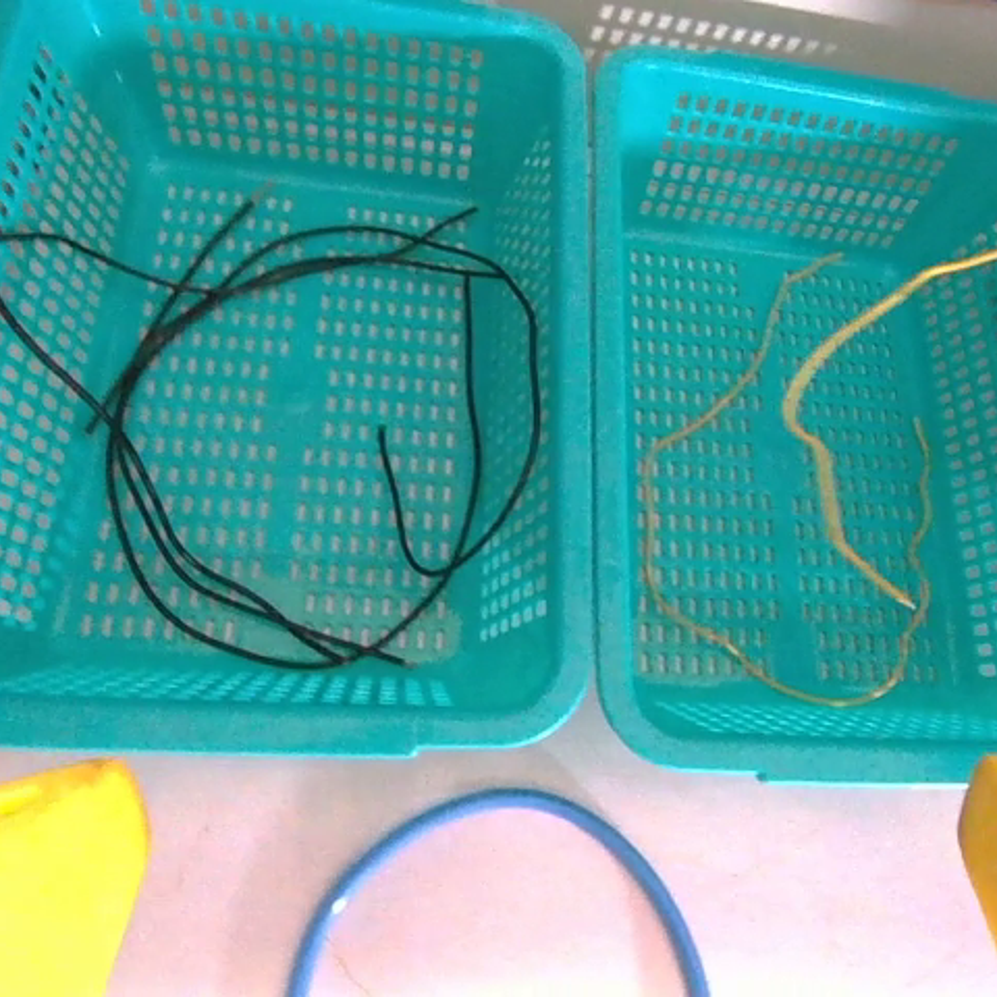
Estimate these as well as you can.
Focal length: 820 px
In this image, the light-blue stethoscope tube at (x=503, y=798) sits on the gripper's left.
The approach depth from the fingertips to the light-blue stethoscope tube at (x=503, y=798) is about twenty-one centimetres.
